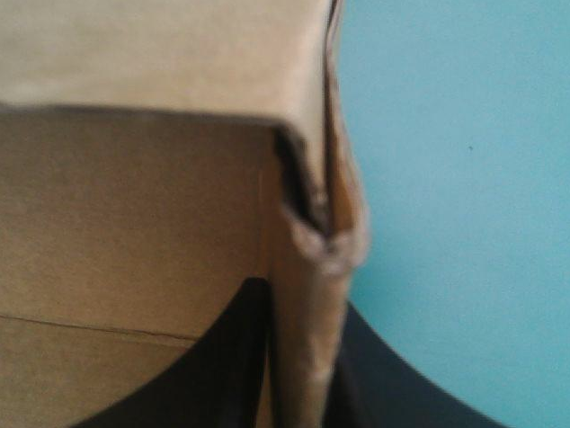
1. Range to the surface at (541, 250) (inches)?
8.8 in
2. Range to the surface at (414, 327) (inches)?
9.0 in
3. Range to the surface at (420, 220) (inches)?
9.1 in
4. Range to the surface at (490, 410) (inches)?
8.9 in
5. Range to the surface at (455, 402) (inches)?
2.7 in
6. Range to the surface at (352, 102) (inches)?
9.2 in
